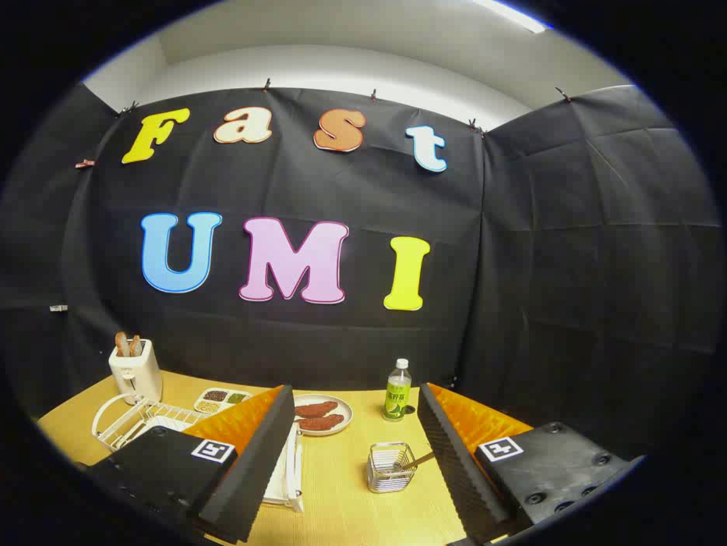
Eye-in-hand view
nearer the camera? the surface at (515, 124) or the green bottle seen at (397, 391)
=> The green bottle seen at (397, 391), by the look of it.
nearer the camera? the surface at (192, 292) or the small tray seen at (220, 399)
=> The small tray seen at (220, 399), by the look of it.
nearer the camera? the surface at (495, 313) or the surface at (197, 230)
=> The surface at (197, 230), by the look of it.
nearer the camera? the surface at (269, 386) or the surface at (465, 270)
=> The surface at (269, 386), by the look of it.
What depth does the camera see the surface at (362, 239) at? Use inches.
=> Approximately 33.8 in.
